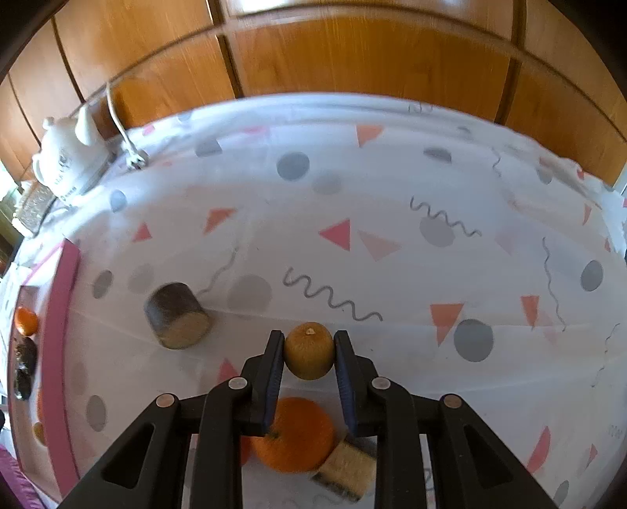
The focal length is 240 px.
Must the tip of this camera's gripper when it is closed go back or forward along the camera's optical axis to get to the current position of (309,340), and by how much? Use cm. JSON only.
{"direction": "back", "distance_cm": 2.2}

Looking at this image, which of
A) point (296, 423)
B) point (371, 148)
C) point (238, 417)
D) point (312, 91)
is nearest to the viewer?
point (238, 417)

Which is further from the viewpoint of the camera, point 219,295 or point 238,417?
point 219,295

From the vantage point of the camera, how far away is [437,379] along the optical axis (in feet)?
0.378

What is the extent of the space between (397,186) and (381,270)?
8.5 centimetres

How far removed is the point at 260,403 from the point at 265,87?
364 mm

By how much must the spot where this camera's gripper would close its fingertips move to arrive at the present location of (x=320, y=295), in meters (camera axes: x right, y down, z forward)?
(0.006, -0.022, 0.022)

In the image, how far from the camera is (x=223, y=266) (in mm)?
169

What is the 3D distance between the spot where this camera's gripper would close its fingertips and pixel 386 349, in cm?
4.4

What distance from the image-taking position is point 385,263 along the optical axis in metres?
0.158

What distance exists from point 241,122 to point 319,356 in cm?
29.4

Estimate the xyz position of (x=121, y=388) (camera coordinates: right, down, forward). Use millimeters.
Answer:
(-138, 85, 122)

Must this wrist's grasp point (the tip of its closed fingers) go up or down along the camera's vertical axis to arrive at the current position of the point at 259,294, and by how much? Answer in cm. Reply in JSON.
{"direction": "up", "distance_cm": 2.2}

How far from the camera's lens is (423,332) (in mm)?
131

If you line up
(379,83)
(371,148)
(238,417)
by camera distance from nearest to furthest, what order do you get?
(238,417), (371,148), (379,83)

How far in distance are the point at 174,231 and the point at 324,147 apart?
6.18 inches

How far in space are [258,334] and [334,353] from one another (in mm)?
53

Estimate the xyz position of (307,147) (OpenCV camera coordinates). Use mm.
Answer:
(-1, -118, 204)

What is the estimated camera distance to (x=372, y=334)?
0.442 feet

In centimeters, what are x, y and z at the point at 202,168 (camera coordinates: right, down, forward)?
(-10.9, -10.8, 21.4)

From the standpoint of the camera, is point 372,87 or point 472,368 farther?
point 372,87

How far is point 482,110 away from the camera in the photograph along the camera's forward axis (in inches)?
8.29

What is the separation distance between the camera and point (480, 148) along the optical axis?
0.544 ft

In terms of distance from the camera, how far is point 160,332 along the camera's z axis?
115 millimetres

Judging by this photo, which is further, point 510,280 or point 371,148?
point 371,148

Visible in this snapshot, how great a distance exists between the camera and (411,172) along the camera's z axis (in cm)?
18.9

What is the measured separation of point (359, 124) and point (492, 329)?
0.654 ft
